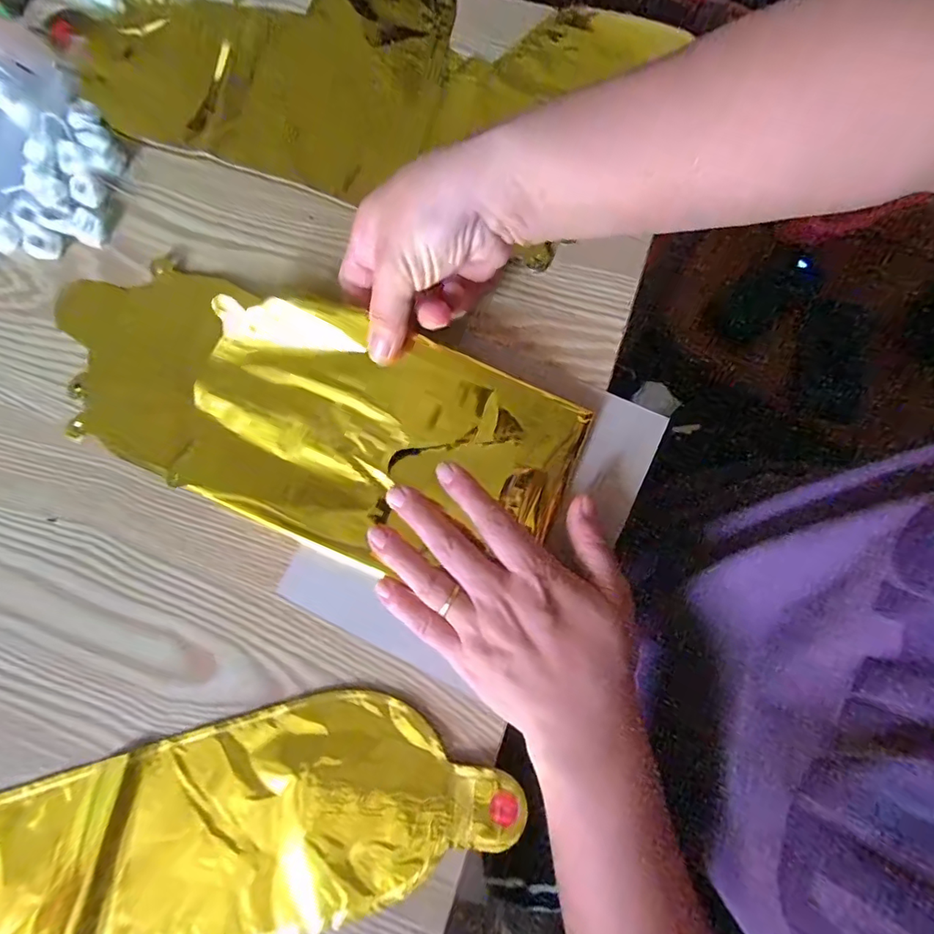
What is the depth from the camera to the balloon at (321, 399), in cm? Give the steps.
Edges: (54, 311), (555, 517)
True size parallel to the image plane ~ 32.5 cm
Size in the image = sqrt((555 - 54)**2 + (517 - 311)**2) = 542 px
Focal length ~ 510 px
Distance = focal length * true size / size in the image = 510 * 32.5 / 542 = 30.6 cm
